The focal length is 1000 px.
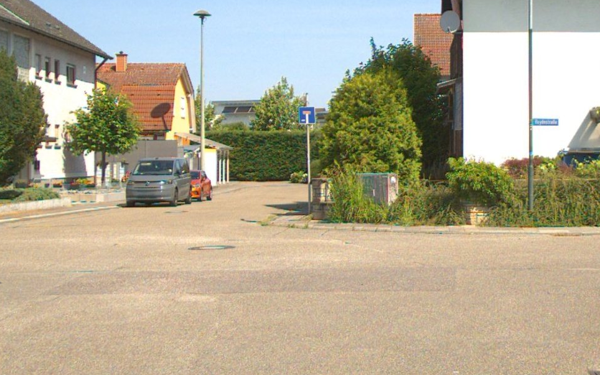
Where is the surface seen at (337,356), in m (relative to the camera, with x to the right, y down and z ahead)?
(0.29, 1.24, 7.79)

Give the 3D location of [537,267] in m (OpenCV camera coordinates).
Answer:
(3.20, 1.03, 13.37)

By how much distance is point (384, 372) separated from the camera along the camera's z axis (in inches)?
288

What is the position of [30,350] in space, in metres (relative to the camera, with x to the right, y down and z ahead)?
(-2.17, 1.26, 8.47)

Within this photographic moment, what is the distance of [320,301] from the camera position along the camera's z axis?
34.9ft

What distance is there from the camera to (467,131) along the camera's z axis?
1125 inches

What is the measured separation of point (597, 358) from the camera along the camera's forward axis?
763 cm

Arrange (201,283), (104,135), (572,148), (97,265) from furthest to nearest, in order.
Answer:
(104,135)
(572,148)
(97,265)
(201,283)

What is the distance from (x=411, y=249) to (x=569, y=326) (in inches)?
308

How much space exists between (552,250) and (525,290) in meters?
4.79

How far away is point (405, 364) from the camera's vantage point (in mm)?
7496

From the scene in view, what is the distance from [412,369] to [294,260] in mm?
7617

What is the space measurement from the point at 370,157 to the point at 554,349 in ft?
68.6

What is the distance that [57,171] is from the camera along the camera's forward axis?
154 ft

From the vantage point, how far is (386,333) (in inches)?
348

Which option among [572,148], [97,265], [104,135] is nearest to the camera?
[97,265]

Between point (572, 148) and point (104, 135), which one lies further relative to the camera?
point (104, 135)

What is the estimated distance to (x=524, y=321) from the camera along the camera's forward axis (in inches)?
363

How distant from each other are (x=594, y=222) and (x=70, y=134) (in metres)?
32.9

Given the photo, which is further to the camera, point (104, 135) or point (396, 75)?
point (104, 135)

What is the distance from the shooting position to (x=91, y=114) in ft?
155

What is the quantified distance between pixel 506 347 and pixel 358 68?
2868cm

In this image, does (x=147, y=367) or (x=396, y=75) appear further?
(x=396, y=75)
